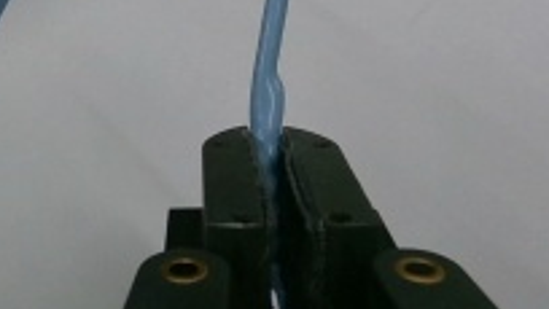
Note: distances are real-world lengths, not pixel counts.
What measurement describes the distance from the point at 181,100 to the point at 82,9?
7.2cm

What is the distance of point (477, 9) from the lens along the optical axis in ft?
0.81

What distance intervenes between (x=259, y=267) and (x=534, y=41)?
199 millimetres

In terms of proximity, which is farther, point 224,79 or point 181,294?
point 224,79

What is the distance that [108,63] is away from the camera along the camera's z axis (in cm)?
22.9

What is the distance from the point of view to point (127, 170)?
198 millimetres

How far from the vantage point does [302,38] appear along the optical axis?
0.24 m

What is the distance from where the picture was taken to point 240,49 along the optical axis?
0.23 m

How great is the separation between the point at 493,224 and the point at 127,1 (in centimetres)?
17.1

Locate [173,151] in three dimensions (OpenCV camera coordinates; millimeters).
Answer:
(-36, -1, 203)

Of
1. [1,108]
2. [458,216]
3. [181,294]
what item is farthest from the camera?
[1,108]

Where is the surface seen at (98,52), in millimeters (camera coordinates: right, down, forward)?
(-72, -42, 232)

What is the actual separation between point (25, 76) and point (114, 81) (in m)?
0.04

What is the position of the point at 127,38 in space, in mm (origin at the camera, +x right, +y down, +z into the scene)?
(-61, -48, 237)

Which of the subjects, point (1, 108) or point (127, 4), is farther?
point (127, 4)

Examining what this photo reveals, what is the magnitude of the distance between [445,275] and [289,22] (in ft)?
0.61

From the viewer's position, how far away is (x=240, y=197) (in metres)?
0.08

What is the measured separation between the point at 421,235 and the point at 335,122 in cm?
5.1

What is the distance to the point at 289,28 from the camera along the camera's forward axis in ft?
0.79

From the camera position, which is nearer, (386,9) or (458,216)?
(458,216)

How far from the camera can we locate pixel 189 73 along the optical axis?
22.6cm

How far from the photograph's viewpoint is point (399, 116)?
21.4cm

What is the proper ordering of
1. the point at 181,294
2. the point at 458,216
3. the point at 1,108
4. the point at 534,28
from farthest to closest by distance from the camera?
the point at 534,28 > the point at 1,108 > the point at 458,216 > the point at 181,294
